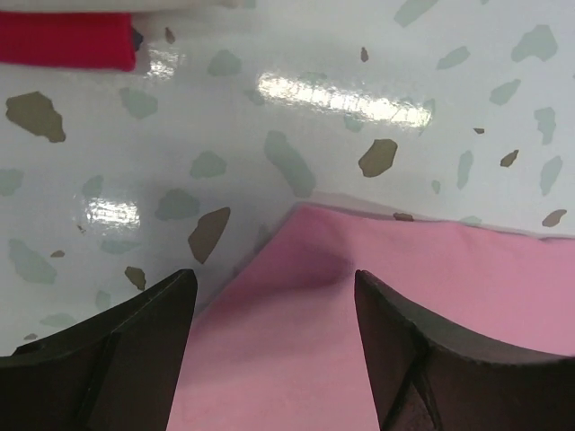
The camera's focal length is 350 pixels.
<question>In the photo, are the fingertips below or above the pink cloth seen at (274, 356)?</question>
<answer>The fingertips appear above the pink cloth seen at (274, 356) in the photo.</answer>
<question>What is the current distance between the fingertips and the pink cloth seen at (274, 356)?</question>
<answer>About 55 mm from the pink cloth seen at (274, 356).</answer>
